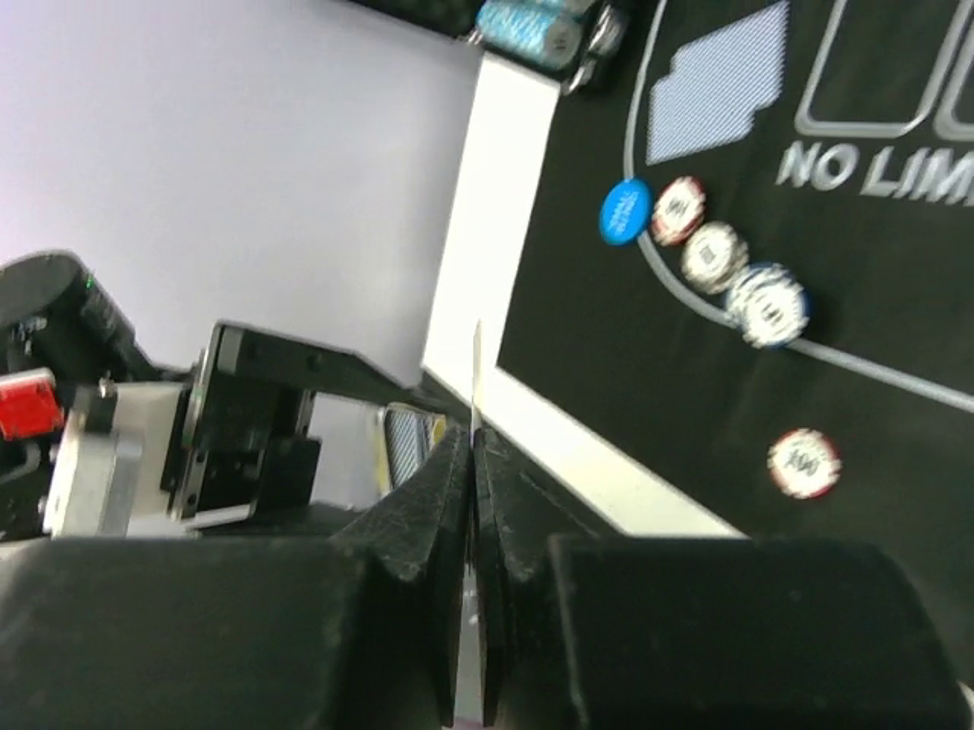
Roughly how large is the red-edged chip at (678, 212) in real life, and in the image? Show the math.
True size: about 4.9 cm
Endpoints: (670, 245), (687, 177)
Apparent size = sqrt((687 - 670)^2 + (245 - 177)^2) = 70 px
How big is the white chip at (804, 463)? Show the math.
True size: about 4.2 cm
Endpoints: (780, 488), (829, 439)
Apparent size = sqrt((829 - 780)^2 + (488 - 439)^2) = 69 px
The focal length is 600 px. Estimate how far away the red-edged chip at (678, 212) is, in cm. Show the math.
Depth = focal length * true size / apparent size = 600 * 4.9 / 70 = 42.0 cm
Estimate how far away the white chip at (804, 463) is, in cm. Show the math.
Depth = focal length * true size / apparent size = 600 * 4.2 / 69 = 36.5 cm
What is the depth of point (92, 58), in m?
0.562
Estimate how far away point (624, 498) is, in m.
0.483
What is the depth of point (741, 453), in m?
0.394
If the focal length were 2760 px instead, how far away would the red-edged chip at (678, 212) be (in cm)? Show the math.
Depth = focal length * true size / apparent size = 2760 * 4.9 / 70 = 193.2 cm
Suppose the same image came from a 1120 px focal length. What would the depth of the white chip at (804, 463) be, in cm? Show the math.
Depth = focal length * true size / apparent size = 1120 * 4.2 / 69 = 68.2 cm
